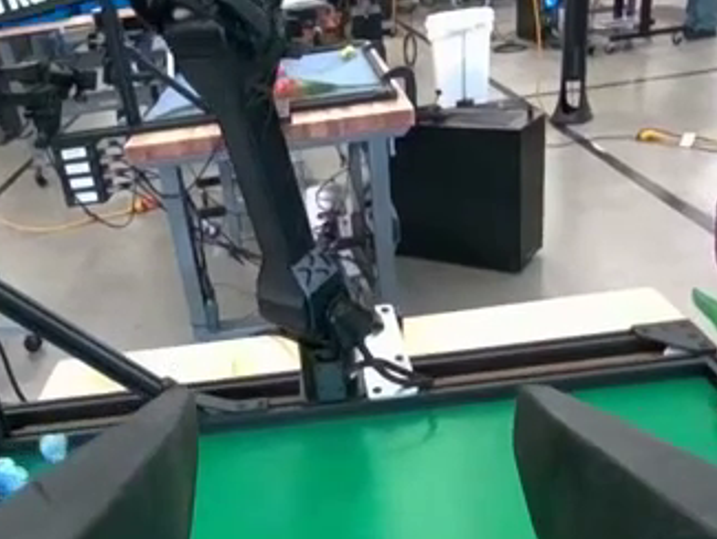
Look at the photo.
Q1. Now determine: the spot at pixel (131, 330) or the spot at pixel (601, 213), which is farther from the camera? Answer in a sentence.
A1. Comparing how far the spot at pixel (131, 330) and the spot at pixel (601, 213) are from the camera, the farther is the spot at pixel (601, 213).

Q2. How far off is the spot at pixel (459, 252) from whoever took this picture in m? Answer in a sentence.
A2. The camera is separated from the spot at pixel (459, 252) by 2.79 m.

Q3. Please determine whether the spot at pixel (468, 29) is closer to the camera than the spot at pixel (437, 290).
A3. No.

